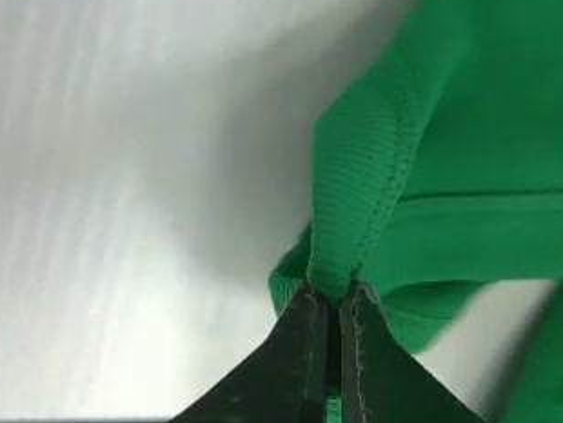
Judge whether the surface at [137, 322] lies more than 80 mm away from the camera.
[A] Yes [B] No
A

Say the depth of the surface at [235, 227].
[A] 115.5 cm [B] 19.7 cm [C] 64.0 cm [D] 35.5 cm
B

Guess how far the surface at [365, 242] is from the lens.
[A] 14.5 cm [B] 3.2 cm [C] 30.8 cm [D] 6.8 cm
A

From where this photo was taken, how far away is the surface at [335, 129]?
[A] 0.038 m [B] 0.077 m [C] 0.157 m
C

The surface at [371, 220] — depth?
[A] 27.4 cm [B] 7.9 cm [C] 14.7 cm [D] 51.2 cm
C

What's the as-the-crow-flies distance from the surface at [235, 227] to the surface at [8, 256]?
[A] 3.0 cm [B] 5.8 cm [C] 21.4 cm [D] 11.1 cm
B

